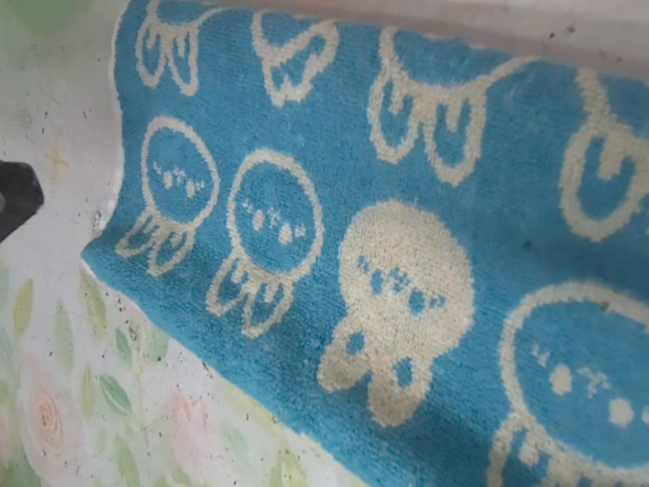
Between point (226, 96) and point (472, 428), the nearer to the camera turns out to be point (472, 428).
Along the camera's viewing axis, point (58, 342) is 0.37 metres out.
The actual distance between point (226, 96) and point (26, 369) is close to 0.31 metres.
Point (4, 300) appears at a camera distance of 0.42 metres.
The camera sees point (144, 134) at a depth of 0.23 metres.
